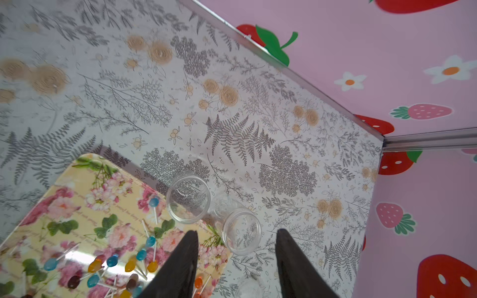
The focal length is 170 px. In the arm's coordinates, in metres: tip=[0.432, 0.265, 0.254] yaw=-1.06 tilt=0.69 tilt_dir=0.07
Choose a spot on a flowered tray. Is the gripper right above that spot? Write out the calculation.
Flowered tray: pixel (92, 209)
Spot straight below the gripper: (194, 193)
Offset right in the image ≈ -0.157 m
Offset up in the image ≈ -0.019 m
Image right, in the arm's axes = (cos(yaw), sin(yaw)) = (cos(-1.06), sin(-1.06)) = (0.489, -0.872)
Image up, in the arm's axes = (-sin(yaw), cos(yaw)) = (0.872, 0.489)
Move = offset right · image right + offset up · image up = -0.157 · (0.489, -0.872) + (-0.019) · (0.872, 0.489) = (-0.093, 0.128) m
New position = tip + move = (0.432, 0.265) + (-0.093, 0.128) = (0.339, 0.393) m
Distance to move = √((-0.093)² + 0.128²) = 0.158 m
Lined up (within 0.02 m)? 0.158 ≥ 0.02, so no
